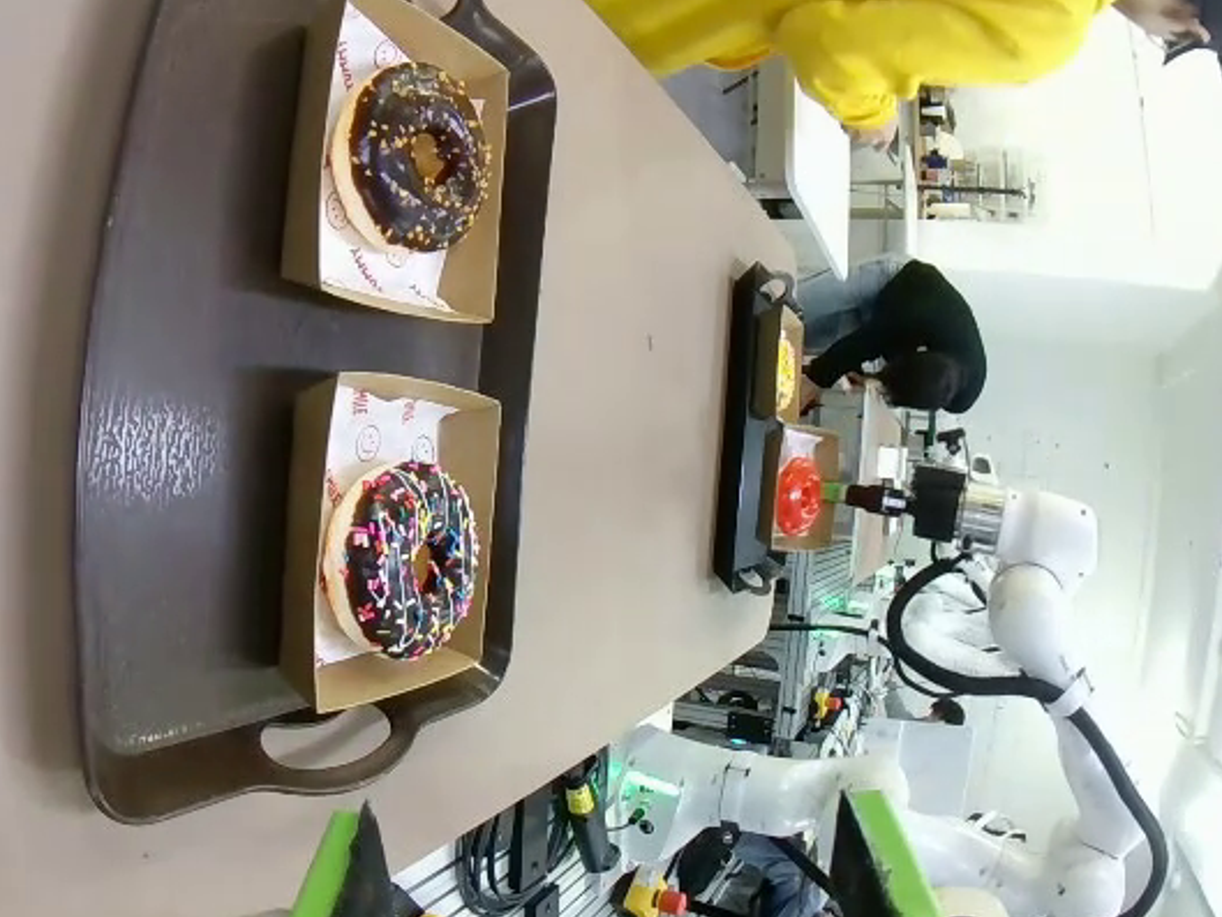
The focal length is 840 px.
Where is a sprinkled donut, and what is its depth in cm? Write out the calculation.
Pixel: (407, 507)
Edge pixels: (400, 465), (400, 657)
Span in the image = 657 - 465 = 192 px
Actual span ≈ 8.7 cm
Depth = focal length · actual span / span in the image = 840 · 8.7 / 192 = 38.1 cm
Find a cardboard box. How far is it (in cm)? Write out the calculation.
Pixel: (356, 680)
Edge pixels: (375, 700), (400, 378)
Span in the image = √((400 - 375)² + (700 - 378)²) = 323 px
Actual span ≈ 15.1 cm
Depth = focal length · actual span / span in the image = 840 · 15.1 / 323 = 39.3 cm
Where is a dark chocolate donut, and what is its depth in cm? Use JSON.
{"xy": [423, 213], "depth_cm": 34.9}
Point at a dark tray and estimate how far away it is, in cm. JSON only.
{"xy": [209, 345], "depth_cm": 29.8}
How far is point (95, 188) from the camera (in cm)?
23.8
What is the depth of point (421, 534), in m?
0.378
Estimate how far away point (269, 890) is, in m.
0.357
